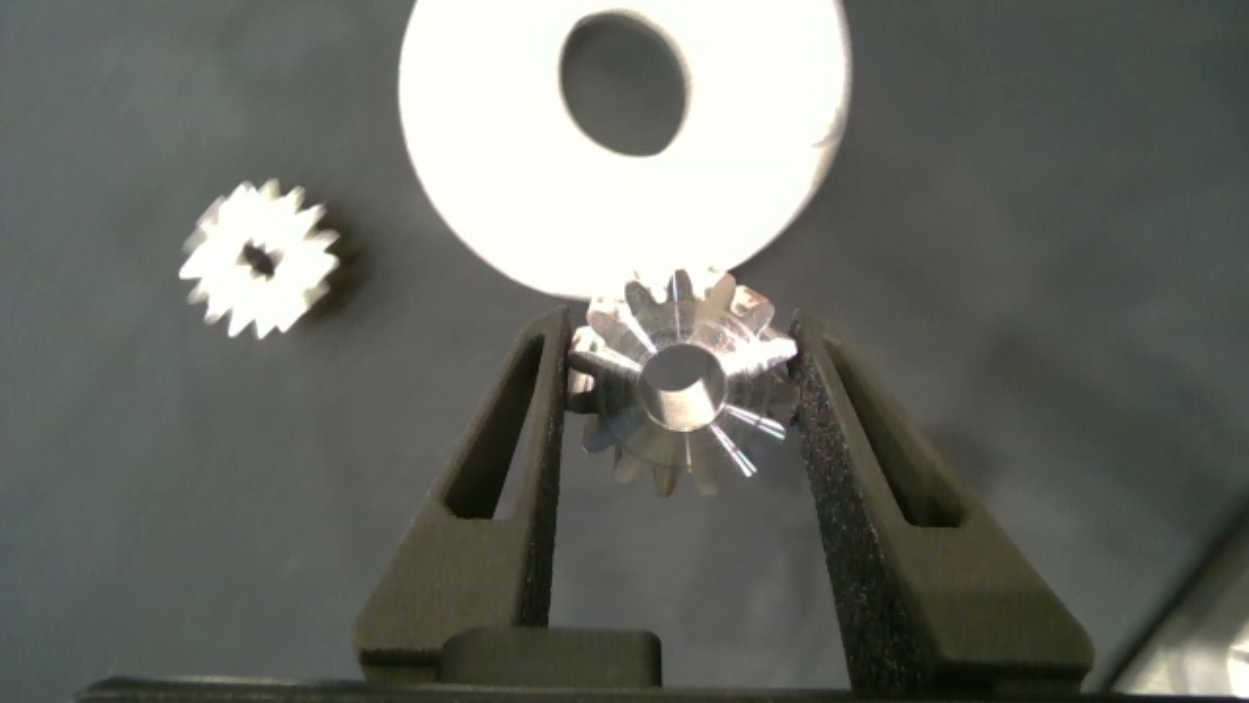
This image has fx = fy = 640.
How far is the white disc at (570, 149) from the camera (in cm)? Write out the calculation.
Actual span: about 13.9 cm
Opposite edges: (408, 149), (834, 149)
Apparent span = 834 - 408 = 426 px
Depth = focal length * actual span / apparent span = 640 * 13.9 / 426 = 20.9 cm
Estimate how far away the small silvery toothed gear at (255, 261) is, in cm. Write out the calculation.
Actual span: about 4.7 cm
Opposite edges: (206, 308), (314, 205)
Apparent span = sqrt((314 - 206)^2 + (308 - 205)^2) = 149 px
Depth = focal length * actual span / apparent span = 640 * 4.7 / 149 = 20.2 cm
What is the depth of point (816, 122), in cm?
20.7
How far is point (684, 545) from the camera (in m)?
0.231
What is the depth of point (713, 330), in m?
0.109
